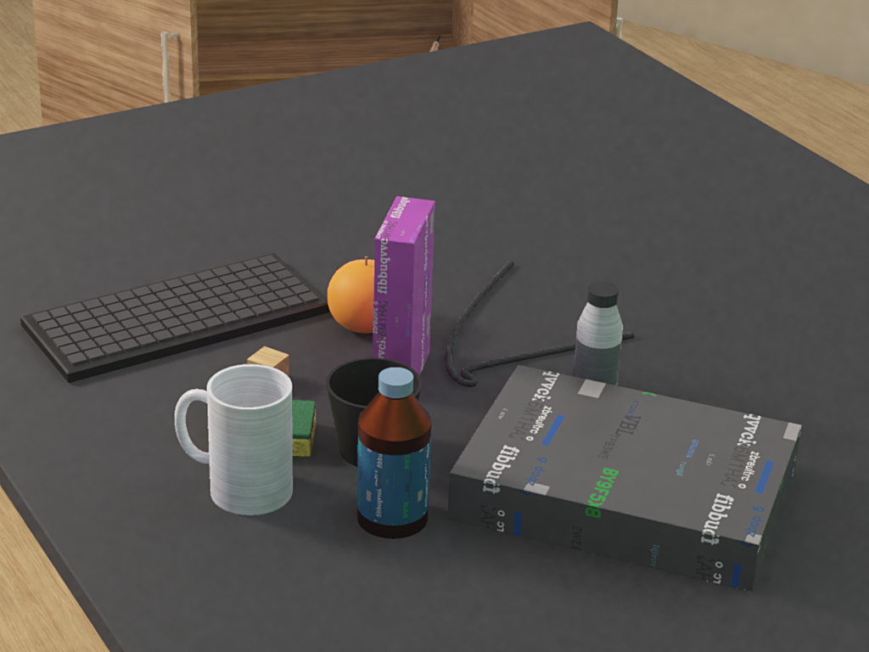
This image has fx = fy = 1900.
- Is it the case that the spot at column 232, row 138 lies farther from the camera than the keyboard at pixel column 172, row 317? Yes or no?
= Yes
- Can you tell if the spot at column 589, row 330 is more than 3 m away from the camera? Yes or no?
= No
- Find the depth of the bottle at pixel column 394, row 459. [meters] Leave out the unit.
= 1.66
